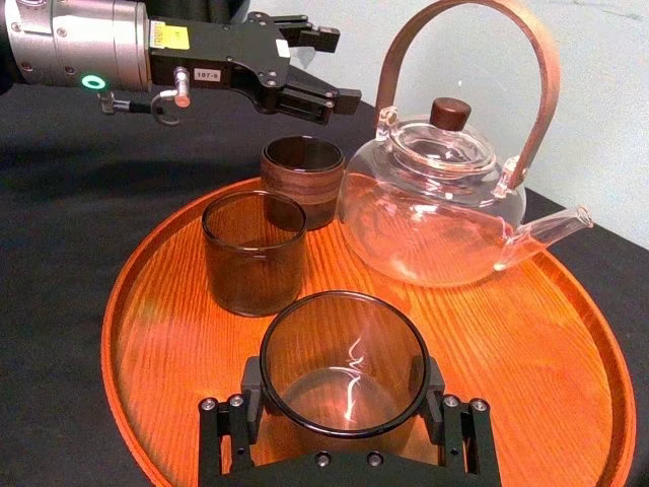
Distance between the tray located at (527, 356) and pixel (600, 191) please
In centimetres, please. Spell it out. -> Twenty-five centimetres.
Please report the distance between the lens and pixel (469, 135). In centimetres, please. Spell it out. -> Twenty-nine centimetres.
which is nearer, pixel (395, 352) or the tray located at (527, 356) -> Pixel (395, 352).
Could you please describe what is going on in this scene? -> A gripper at the bottom of the view is holding a dark, see-through cup above a round orange-brown wooden tray. Two more cups and a clear teapot with a wooden handle are on the tray, and another robot arm with a black gripper reaches in from the upper left. The surface beneath is dark, and there is a pale wall behind.
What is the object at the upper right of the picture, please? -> A clear teapot
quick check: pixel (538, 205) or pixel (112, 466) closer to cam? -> Pixel (112, 466).
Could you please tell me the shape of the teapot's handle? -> The handle is a tall, curved arch.
